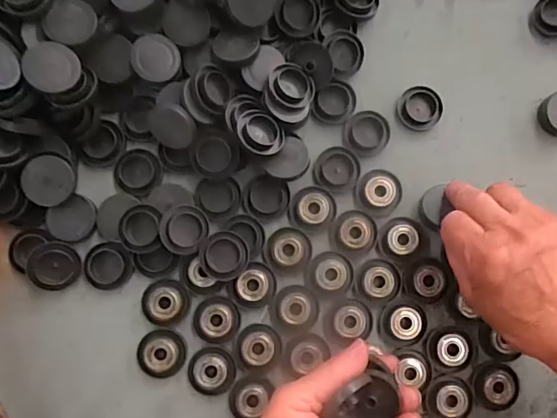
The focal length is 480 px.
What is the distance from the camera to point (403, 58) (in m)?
0.361

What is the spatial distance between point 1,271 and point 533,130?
0.397 metres

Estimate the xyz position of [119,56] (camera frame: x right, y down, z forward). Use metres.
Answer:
(-0.108, -0.104, 0.339)

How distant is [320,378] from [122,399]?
150 mm

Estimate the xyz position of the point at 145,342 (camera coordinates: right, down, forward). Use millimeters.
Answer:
(-91, 91, 339)

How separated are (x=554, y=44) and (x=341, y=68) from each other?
0.167m

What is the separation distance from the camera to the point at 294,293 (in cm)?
33.6

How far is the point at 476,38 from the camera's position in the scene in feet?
1.181

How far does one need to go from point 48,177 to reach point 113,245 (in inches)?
2.39

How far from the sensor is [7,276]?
1.154 ft

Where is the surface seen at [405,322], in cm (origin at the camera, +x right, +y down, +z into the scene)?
(8.8, 7.9, 33.0)

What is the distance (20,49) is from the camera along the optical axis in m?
0.315

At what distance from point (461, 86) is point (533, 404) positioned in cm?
23.6

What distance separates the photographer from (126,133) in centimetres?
35.5

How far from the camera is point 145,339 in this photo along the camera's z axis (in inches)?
13.36

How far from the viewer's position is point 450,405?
0.323 m

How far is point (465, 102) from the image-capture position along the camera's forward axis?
35.2 centimetres

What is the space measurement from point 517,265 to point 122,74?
0.279m
